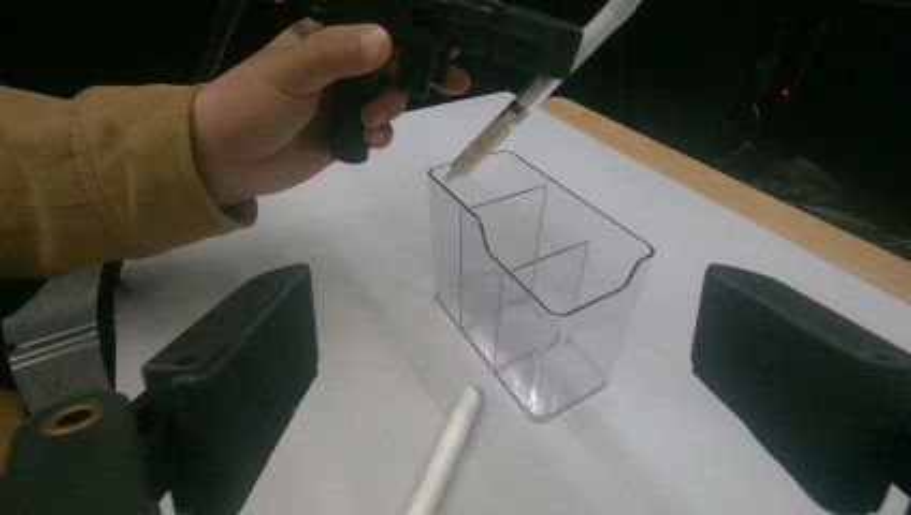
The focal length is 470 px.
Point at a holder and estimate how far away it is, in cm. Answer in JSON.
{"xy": [538, 312], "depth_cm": 21.7}
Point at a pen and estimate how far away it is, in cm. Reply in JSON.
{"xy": [516, 114], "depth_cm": 24.6}
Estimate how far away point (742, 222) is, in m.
0.423
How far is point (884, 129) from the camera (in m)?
1.478
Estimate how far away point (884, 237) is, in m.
1.560
